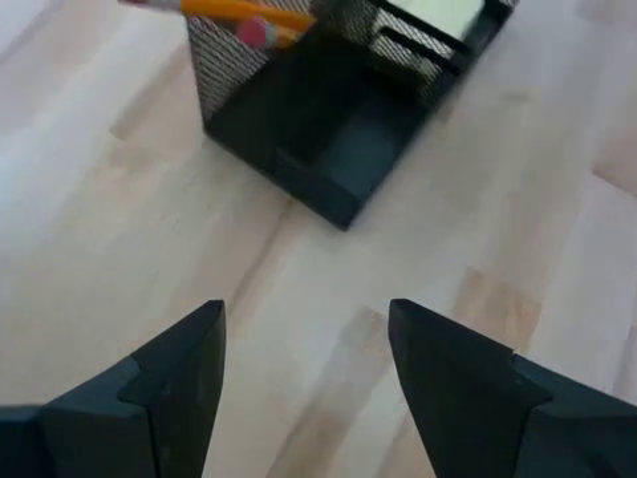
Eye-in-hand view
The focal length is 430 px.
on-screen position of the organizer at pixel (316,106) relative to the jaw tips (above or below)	above
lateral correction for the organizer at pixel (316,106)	right
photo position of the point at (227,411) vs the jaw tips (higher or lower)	lower
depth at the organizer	10.4 inches
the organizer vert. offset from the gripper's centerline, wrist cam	up: 1.7 inches
